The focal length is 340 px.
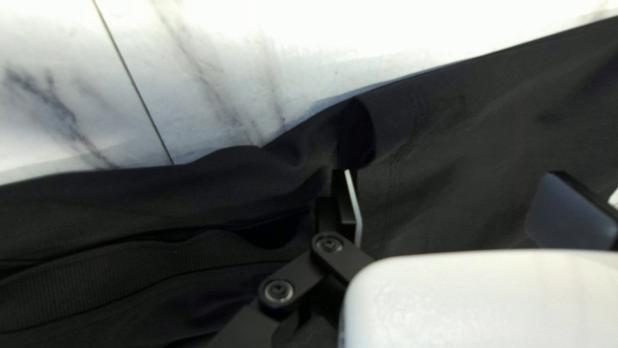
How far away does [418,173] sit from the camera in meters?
0.169

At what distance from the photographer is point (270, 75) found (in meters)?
0.127

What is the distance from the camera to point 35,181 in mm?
124

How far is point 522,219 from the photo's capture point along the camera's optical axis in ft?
0.707

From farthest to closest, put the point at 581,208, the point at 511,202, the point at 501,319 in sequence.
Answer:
the point at 511,202 > the point at 581,208 > the point at 501,319

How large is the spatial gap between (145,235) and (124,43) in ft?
0.265

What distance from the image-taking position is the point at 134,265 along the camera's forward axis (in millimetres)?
150

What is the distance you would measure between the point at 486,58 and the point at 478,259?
10.9 cm

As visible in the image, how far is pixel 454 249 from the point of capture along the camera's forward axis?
0.217 m

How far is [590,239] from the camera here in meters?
0.118

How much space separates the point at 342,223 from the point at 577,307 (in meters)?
0.061

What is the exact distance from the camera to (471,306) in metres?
0.067

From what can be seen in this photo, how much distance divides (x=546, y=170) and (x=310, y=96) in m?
0.154

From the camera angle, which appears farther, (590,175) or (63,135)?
(590,175)

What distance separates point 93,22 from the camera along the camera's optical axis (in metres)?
0.099

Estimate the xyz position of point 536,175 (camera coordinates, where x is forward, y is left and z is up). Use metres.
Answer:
(0.198, -0.139, 0.001)

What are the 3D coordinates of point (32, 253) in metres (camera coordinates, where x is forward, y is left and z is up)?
(0.132, 0.104, -0.030)

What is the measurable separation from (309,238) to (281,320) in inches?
3.07

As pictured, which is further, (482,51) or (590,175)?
(590,175)

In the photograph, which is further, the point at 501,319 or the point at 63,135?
the point at 63,135

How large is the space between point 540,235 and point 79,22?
7.24 inches

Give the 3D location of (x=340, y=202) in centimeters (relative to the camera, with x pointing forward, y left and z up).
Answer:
(12.0, -1.5, -0.9)

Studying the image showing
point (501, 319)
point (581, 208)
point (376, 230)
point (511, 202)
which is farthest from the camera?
point (511, 202)
